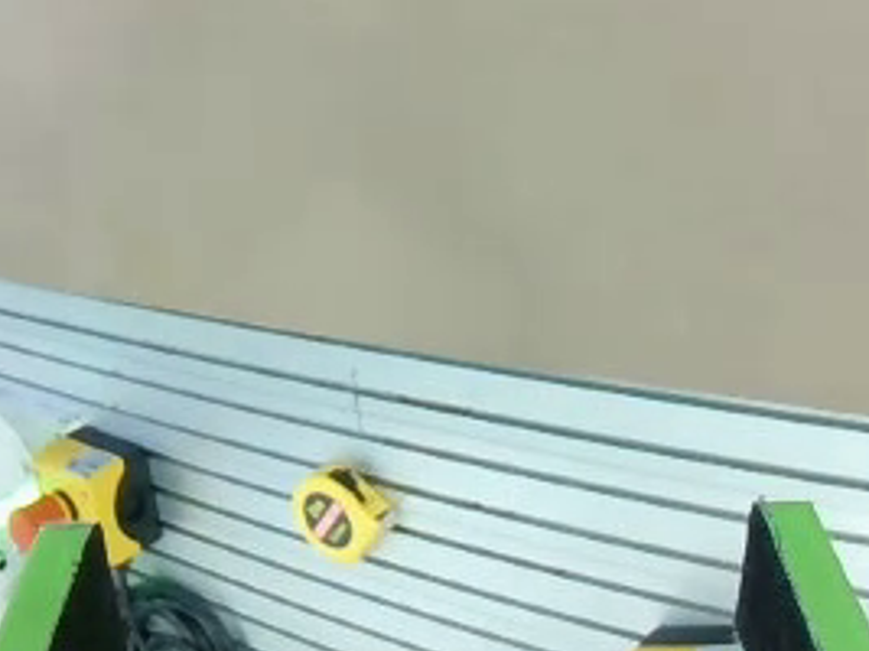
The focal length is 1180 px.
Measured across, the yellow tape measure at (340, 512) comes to 2.3 inches.
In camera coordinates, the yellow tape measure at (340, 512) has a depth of 27.8 inches.
